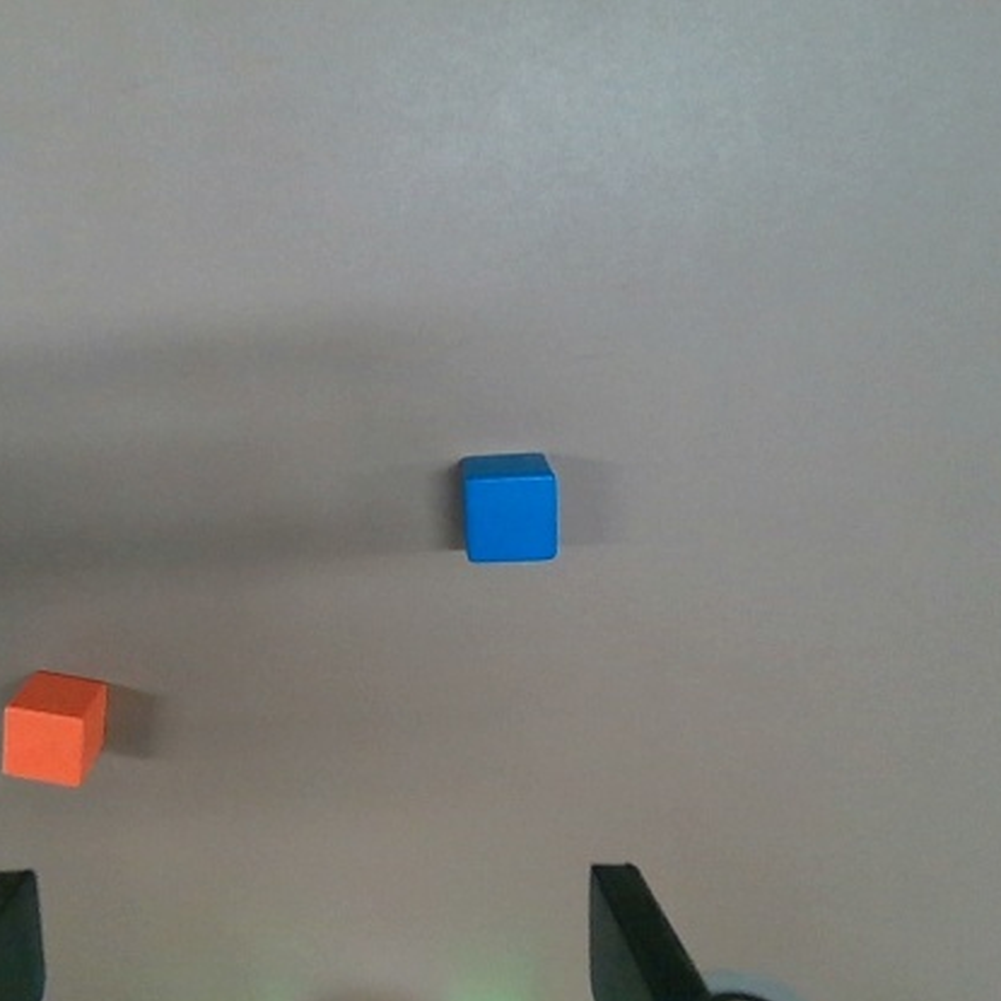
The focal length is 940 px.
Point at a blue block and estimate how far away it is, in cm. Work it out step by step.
Position in the image: (507, 488)
Edges: (506, 454), (512, 560)
Apparent size = sqrt((512 - 506)^2 + (560 - 454)^2) = 106 px
Physical size ≈ 6.1 cm
Distance = focal length * physical size / apparent size = 940 * 6.1 / 106 = 54.1 cm
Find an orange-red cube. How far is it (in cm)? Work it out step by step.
Position in the image: (51, 729)
Edges: (46, 780), (63, 675)
Apparent size = sqrt((63 - 46)^2 + (780 - 675)^2) = 106 px
Physical size ≈ 6.6 cm
Distance = focal length * physical size / apparent size = 940 * 6.6 / 106 = 58.5 cm
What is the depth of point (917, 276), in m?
0.50
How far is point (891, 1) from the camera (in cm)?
46.0
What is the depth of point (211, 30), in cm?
48.1
